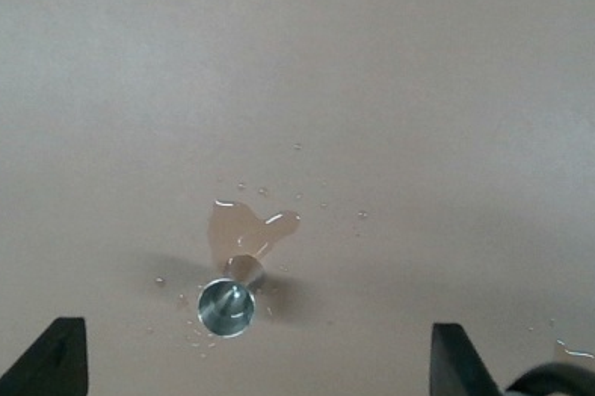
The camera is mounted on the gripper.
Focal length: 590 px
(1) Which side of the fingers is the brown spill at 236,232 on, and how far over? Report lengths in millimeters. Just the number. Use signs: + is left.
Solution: +51
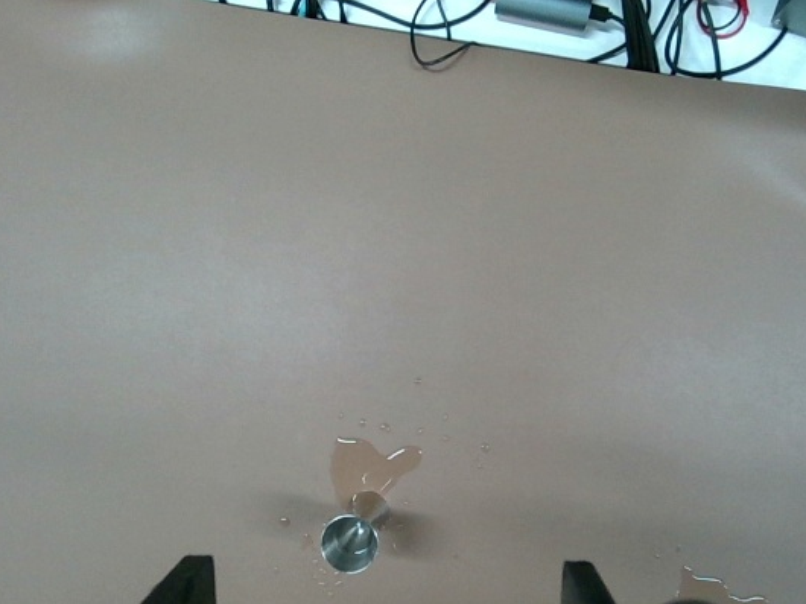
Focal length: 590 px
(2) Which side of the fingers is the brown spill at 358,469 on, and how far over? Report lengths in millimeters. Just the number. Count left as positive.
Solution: +59
